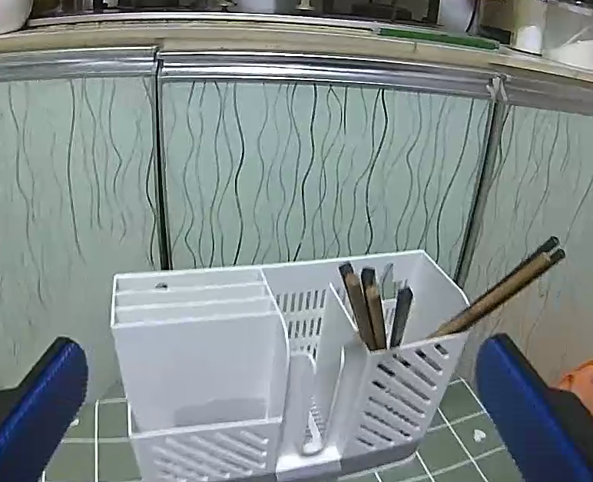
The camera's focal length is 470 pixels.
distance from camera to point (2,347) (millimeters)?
761 mm
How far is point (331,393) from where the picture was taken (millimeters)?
327 mm
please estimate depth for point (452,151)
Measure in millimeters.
617 mm
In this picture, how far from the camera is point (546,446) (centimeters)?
7.5 cm
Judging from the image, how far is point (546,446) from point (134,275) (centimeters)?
28.2 cm
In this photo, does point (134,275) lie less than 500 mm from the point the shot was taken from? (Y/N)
Y
